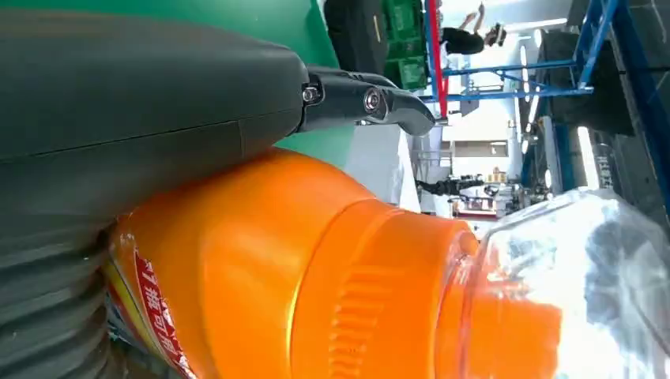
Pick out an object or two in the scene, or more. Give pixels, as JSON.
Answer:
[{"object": "bottle", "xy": [261, 269]}]

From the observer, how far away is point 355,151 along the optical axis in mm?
1751
